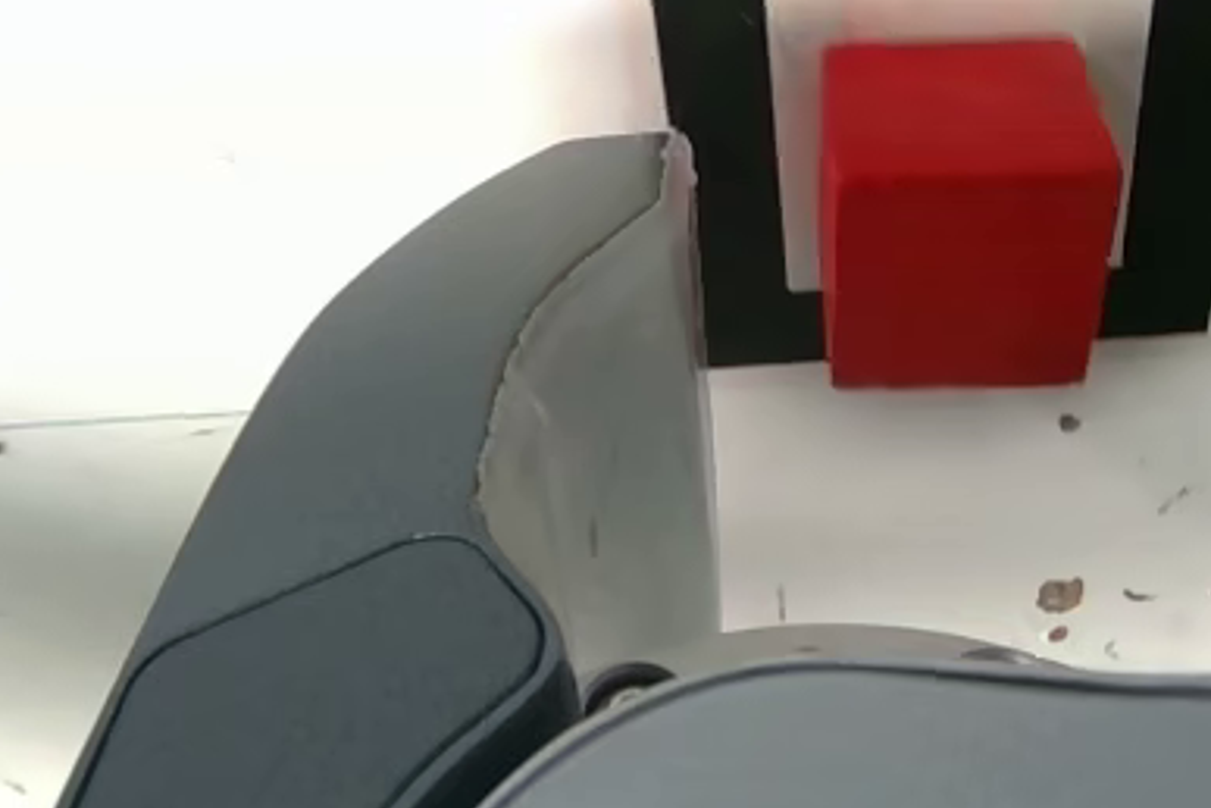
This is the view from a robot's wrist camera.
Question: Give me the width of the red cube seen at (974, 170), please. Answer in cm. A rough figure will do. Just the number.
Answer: 4

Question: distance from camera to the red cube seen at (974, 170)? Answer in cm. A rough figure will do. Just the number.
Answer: 17

